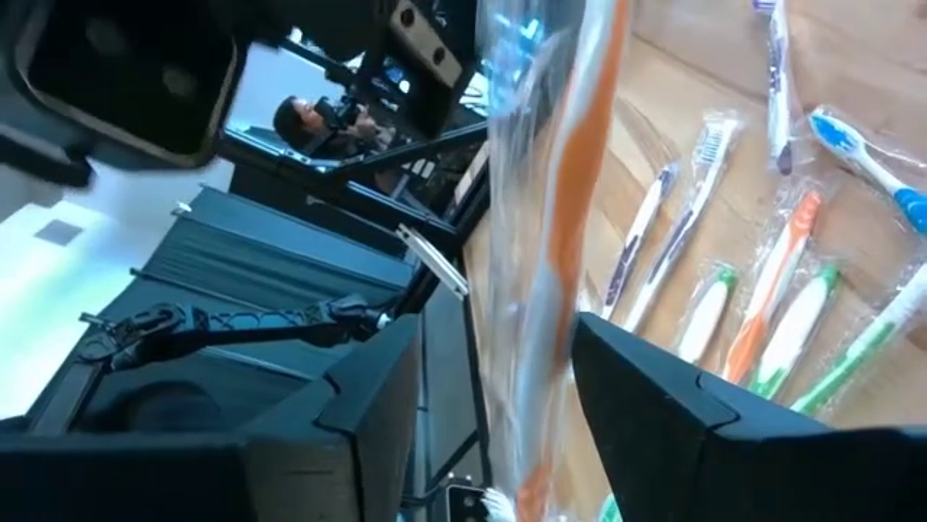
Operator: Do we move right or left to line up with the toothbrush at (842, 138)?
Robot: right
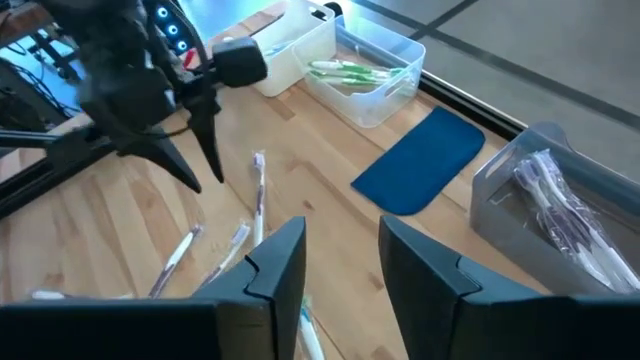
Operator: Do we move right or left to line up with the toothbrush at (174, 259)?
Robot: left
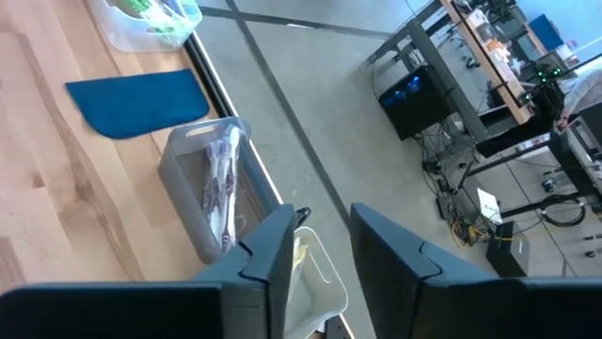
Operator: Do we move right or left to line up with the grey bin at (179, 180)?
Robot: left
